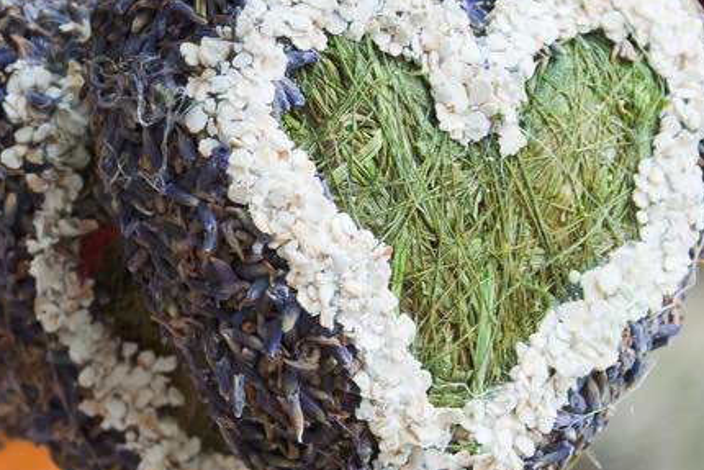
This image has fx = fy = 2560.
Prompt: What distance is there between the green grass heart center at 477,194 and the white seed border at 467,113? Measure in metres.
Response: 0.016m.

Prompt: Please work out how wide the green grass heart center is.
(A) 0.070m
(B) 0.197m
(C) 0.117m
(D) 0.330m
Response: A

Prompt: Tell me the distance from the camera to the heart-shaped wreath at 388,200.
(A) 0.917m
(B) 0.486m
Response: B

